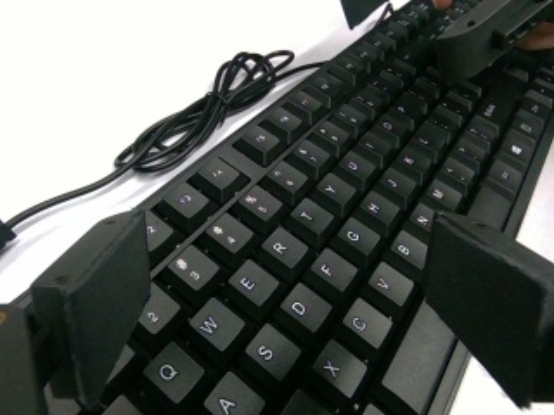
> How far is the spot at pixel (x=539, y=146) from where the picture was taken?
8.4 in
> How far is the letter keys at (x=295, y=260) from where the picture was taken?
5.4 in
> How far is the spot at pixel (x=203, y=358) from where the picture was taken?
4.6 in
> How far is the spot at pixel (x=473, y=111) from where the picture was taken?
8.7 in
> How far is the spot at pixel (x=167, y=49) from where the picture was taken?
9.6 in
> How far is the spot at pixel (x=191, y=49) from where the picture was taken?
9.8 in
